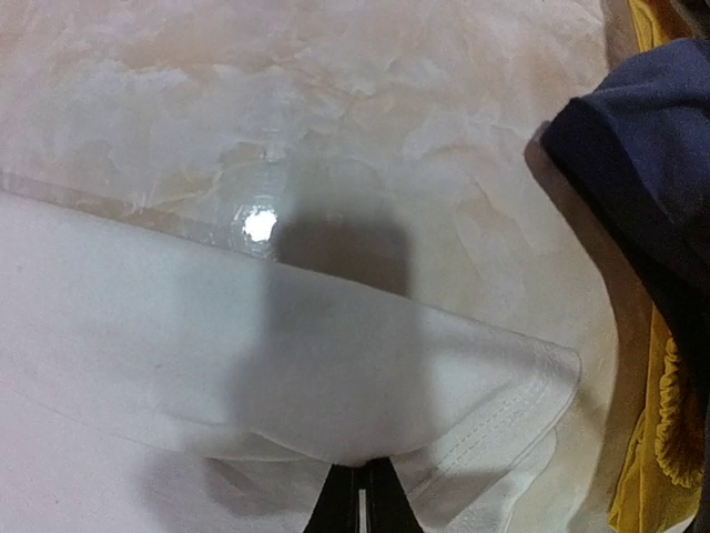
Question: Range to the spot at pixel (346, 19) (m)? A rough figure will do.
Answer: 0.10 m

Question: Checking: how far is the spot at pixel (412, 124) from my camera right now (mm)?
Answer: 102 mm

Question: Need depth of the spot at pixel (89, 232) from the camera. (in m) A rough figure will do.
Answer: 0.09 m

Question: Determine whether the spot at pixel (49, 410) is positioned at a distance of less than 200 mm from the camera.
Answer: Yes

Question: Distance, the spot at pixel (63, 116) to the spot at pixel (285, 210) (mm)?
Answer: 78 mm

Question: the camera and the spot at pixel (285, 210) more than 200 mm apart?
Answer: No

